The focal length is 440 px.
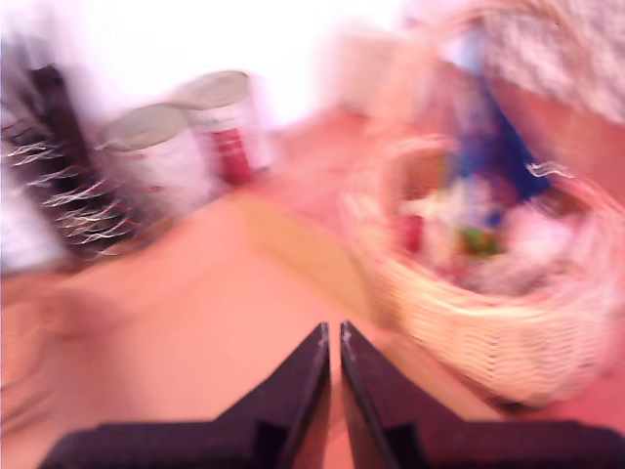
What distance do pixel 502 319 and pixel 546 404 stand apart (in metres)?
0.103

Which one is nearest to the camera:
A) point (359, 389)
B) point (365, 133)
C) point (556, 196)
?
point (359, 389)

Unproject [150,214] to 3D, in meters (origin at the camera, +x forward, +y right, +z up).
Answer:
(0.496, -0.189, 0.028)

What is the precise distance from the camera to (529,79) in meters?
0.685

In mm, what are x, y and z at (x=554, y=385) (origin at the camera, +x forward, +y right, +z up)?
(290, 154, -95)

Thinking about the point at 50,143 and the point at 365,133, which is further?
the point at 365,133

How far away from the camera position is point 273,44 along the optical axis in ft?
2.017

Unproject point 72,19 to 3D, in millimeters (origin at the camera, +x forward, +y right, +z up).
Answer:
(478, -266, 238)

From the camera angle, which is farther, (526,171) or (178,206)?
(178,206)

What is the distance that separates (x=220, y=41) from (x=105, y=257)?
0.314 m

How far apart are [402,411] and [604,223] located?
0.301 metres

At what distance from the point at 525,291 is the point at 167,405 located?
27.3cm

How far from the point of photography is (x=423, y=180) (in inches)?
16.65

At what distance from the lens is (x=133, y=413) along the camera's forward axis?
325 millimetres

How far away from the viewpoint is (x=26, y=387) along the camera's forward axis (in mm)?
373

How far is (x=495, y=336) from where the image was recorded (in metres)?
0.277

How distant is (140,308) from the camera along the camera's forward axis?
0.420 metres

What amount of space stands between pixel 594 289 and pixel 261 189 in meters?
0.422

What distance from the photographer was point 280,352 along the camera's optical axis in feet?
1.136

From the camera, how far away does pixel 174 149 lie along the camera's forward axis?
1.651ft

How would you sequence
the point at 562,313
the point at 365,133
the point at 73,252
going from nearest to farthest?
the point at 562,313 → the point at 73,252 → the point at 365,133

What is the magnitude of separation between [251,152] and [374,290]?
0.323 metres

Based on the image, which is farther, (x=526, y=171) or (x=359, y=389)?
(x=526, y=171)
